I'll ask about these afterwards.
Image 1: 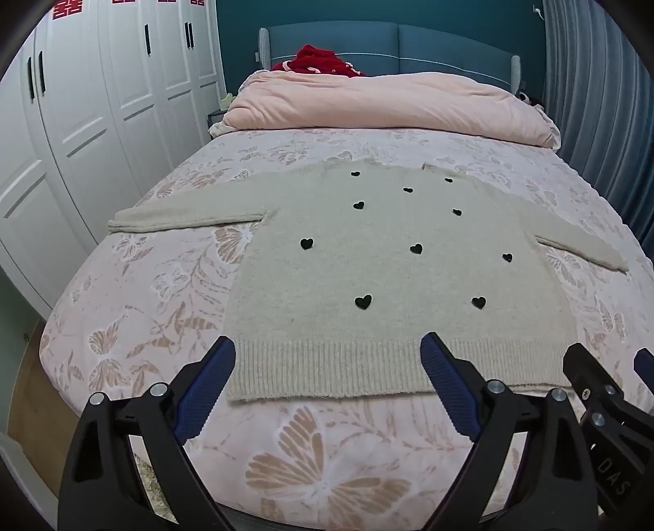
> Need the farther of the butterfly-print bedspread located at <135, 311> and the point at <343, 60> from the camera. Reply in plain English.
Farther: the point at <343, 60>
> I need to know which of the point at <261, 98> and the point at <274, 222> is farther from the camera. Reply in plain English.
The point at <261, 98>, I'd say.
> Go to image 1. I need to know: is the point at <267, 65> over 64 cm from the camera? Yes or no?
Yes
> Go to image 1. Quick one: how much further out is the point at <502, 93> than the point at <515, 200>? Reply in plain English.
46.6 cm farther.
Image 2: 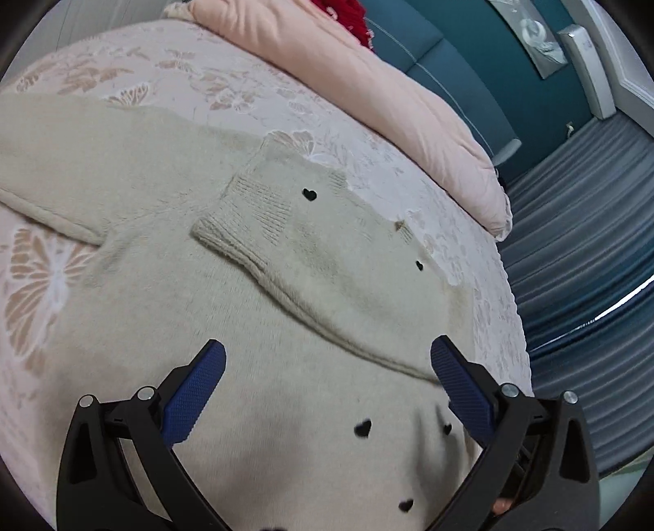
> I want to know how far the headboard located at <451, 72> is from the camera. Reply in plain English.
Roughly 107.0 cm.
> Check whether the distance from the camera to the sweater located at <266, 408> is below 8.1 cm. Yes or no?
No
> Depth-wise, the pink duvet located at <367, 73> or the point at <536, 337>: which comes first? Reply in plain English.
Closer: the pink duvet located at <367, 73>
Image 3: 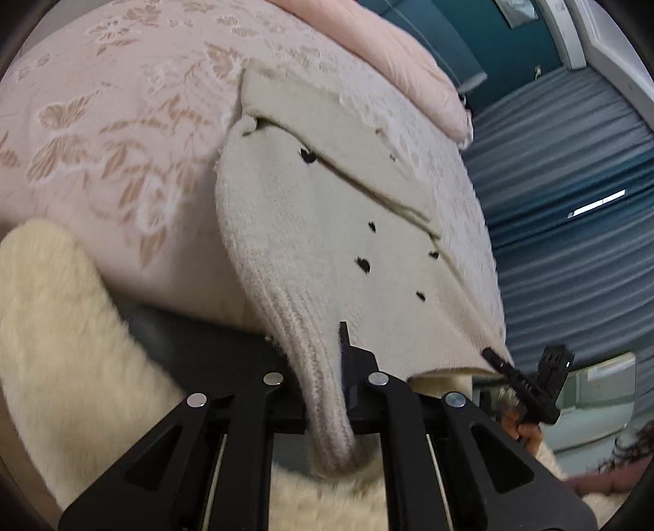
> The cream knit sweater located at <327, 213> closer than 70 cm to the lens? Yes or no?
Yes
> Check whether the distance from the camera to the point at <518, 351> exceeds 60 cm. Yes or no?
Yes
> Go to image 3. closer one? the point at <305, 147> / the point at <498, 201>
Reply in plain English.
The point at <305, 147> is nearer the lens.
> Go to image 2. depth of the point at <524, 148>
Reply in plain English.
About 142.5 cm.
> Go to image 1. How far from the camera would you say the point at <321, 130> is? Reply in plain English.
Looks like 84.4 cm.
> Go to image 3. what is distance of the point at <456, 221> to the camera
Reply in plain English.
Looks like 80.1 cm.
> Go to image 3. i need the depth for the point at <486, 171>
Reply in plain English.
Depth: 166.9 cm.
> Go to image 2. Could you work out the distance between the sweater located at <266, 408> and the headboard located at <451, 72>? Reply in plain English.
They're about 179.6 cm apart.
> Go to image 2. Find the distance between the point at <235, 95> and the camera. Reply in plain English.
I'd say 32.3 cm.
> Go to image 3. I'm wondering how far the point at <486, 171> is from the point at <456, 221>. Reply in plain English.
I get 136.8 cm.
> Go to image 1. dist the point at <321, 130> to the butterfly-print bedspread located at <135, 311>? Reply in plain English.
It's about 84.0 cm.
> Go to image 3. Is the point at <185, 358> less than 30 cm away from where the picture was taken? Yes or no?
Yes
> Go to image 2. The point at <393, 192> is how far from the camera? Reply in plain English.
Roughly 50.9 cm.
